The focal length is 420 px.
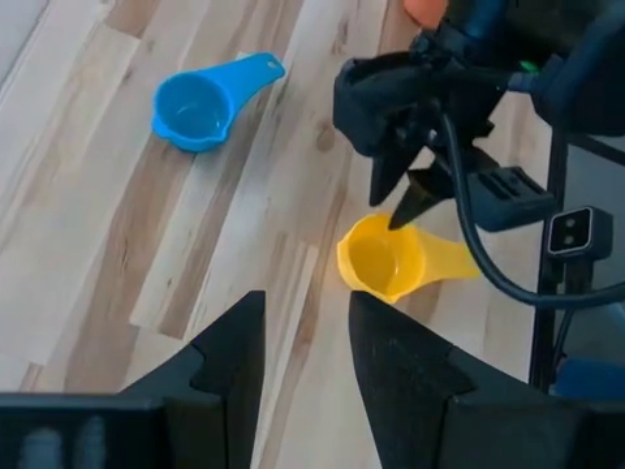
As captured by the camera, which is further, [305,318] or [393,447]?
[305,318]

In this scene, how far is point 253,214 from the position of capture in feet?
1.231

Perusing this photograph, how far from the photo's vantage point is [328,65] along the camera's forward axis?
443 mm

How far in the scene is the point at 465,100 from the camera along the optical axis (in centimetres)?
26.3

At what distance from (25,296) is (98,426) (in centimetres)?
33.8

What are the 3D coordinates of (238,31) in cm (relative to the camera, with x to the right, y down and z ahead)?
(-7.5, -20.5, 42.2)

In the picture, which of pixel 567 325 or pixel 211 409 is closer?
pixel 211 409

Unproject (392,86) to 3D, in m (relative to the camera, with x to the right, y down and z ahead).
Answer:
(0.046, -0.087, 0.253)

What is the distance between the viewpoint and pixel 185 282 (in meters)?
0.342

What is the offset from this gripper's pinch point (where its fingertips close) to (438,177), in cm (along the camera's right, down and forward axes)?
(8.5, -5.9, 18.6)

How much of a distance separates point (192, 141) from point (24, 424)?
333 millimetres

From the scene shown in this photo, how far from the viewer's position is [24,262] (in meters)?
0.309

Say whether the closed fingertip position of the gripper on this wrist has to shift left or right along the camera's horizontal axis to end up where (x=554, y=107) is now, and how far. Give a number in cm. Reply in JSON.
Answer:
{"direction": "right", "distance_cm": 10.7}

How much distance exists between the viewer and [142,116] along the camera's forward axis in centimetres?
36.9

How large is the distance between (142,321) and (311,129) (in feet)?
0.775

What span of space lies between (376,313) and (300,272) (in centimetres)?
28.3

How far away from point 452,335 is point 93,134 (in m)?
0.370

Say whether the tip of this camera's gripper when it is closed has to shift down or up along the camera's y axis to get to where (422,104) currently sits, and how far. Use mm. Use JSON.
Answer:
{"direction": "up", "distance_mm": 96}

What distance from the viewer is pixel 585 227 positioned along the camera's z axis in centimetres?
42.0

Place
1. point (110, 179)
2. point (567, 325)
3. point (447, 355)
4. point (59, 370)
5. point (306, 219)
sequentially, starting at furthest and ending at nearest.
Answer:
point (567, 325) > point (306, 219) > point (110, 179) > point (59, 370) > point (447, 355)

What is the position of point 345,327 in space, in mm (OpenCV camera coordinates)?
(28, 82, 373)

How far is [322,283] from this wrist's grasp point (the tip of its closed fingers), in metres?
0.269

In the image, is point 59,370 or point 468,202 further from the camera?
point 59,370

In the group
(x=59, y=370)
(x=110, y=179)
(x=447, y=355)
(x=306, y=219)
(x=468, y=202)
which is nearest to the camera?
(x=447, y=355)

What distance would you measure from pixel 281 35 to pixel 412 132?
243mm

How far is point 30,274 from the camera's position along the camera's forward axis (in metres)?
0.308

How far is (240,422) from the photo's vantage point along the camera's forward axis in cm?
6.7
